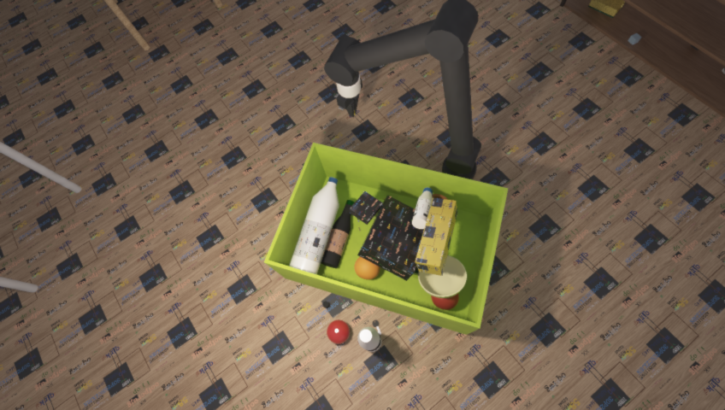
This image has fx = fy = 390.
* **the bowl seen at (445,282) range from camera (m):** 1.18
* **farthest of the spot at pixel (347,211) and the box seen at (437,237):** spot at pixel (347,211)
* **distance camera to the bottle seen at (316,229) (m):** 1.19
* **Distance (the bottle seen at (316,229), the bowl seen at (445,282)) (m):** 0.42
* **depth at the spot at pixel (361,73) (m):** 1.60
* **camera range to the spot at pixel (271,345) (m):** 1.23
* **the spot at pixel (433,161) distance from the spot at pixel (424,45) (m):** 0.58
